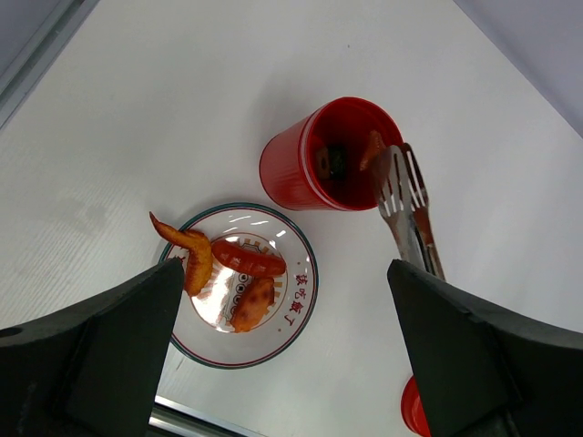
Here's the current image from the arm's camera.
- After a horizontal flip of this photo, the red sausage would be on which side of the gripper: right or left?
= right
- When packing items in order from the camera's right side to its left side, would the gripper be packed after the red sausage?
= no
